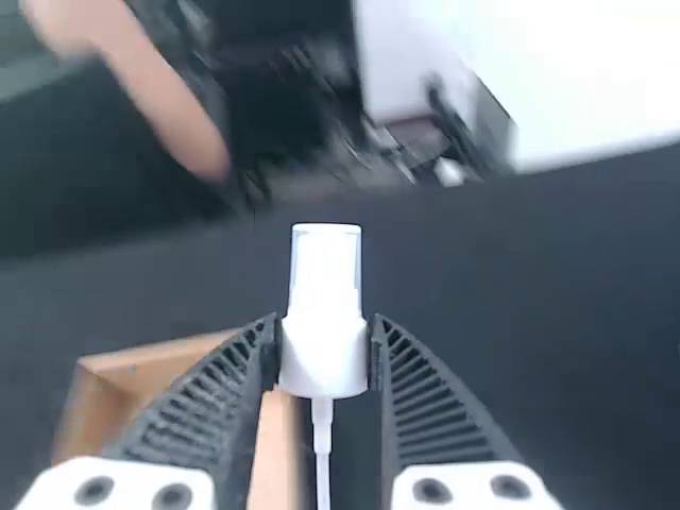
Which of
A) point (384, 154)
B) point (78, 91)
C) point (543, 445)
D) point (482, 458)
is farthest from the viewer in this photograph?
point (384, 154)

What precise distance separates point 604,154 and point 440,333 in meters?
0.240

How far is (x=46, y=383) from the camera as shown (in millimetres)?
431

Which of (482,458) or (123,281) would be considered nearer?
(482,458)

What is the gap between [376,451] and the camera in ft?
1.070

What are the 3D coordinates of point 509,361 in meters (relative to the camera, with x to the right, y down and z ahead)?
(0.126, 0.079, 0.345)

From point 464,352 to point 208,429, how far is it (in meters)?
0.296

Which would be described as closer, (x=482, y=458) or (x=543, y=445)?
(x=482, y=458)

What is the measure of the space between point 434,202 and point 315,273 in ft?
1.150

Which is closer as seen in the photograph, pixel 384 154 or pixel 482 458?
pixel 482 458

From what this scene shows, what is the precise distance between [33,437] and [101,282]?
0.520ft

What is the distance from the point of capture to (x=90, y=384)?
1.166 feet

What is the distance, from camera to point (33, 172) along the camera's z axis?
0.674 m

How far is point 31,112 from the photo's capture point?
0.639 m

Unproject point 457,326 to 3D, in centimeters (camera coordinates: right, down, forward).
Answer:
(9.7, 5.8, 37.2)

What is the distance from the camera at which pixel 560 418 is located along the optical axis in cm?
31.2

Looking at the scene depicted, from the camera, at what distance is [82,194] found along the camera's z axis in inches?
28.27

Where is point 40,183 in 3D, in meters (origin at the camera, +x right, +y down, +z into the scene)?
(-0.411, -0.096, 0.685)

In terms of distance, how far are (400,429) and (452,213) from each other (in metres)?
0.376

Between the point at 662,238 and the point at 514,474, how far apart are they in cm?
38.3

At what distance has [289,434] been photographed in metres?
0.326

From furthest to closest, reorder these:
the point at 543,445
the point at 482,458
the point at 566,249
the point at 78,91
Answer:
the point at 78,91
the point at 566,249
the point at 543,445
the point at 482,458

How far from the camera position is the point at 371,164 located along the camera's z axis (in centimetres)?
171.5
